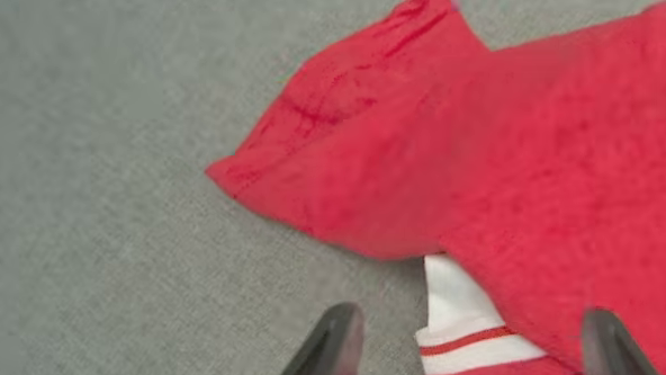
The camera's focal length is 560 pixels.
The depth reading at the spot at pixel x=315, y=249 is 23.7 cm.
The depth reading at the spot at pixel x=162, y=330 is 23.9 cm.
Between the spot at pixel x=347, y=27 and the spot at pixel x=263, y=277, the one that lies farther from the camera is the spot at pixel x=347, y=27.
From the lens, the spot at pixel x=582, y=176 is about 17.7 cm away.
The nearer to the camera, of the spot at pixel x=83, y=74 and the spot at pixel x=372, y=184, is the spot at pixel x=372, y=184.
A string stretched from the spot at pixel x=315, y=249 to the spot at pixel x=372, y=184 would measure 4.0 cm.
